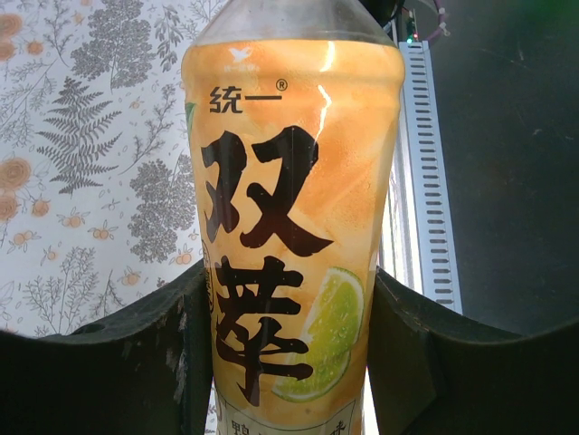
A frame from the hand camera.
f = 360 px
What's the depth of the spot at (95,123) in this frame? Approximately 42.6 cm
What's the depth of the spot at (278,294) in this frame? Approximately 8.9 cm
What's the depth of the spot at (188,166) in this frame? Approximately 41.3 cm
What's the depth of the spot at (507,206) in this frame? Approximately 40.8 cm
